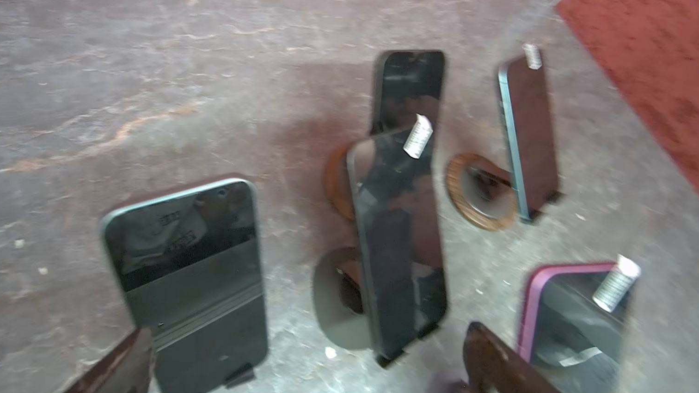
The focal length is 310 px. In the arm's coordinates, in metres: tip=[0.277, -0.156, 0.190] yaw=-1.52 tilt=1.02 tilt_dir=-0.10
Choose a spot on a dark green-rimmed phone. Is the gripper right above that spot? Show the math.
Dark green-rimmed phone: at (186, 287)
Going straight down, the gripper lands at: (255, 356)
Error right in the image: about -0.047 m
Error up in the image: about 0.028 m
Image right, in the arm's axes = (cos(yaw), sin(yaw)) = (cos(-1.52), sin(-1.52)) = (0.051, -0.999)
Image up, in the arm's axes = (-sin(yaw), cos(yaw)) = (0.999, 0.051)
Move = error right * image right + error up * image up = -0.047 * (0.051, -0.999) + 0.028 * (0.999, 0.051) = (0.026, 0.048) m
New position = tip + move = (0.277, -0.156) + (0.026, 0.048) = (0.303, -0.108) m
Length of the move = sqrt(0.026^2 + 0.048^2) = 0.055 m
Lined up (within 0.02 m)? 0.055 >= 0.02, so no
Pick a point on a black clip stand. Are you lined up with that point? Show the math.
Black clip stand: at (239, 373)
Going straight down, the gripper lands at: (255, 356)
Error right in the image: about -0.010 m
Error up in the image: about -0.009 m
Image right, in the arm's axes = (cos(yaw), sin(yaw)) = (cos(-1.52), sin(-1.52)) = (0.051, -0.999)
Image up, in the arm's axes = (-sin(yaw), cos(yaw)) = (0.999, 0.051)
Move = error right * image right + error up * image up = -0.010 * (0.051, -0.999) + (-0.009) * (0.999, 0.051) = (-0.010, 0.010) m
New position = tip + move = (0.277, -0.156) + (-0.010, 0.010) = (0.267, -0.146) m
Length of the move = sqrt((-0.010)^2 + 0.010^2) = 0.014 m
Lined up (within 0.02 m)? 0.014 < 0.02, so yes
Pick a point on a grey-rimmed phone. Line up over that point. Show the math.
Grey-rimmed phone: at (397, 243)
Going straight down, the gripper lands at: (255, 356)
Error right in the image: about 0.085 m
Error up in the image: about 0.061 m
Image right, in the arm's axes = (cos(yaw), sin(yaw)) = (cos(-1.52), sin(-1.52)) = (0.051, -0.999)
Image up, in the arm's axes = (-sin(yaw), cos(yaw)) = (0.999, 0.051)
Move = error right * image right + error up * image up = 0.085 * (0.051, -0.999) + 0.061 * (0.999, 0.051) = (0.065, -0.082) m
New position = tip + move = (0.277, -0.156) + (0.065, -0.082) = (0.342, -0.238) m
Length of the move = sqrt(0.065^2 + (-0.082)^2) = 0.105 m
Lined up to begin with (within 0.02 m)? 0.105 >= 0.02, so no
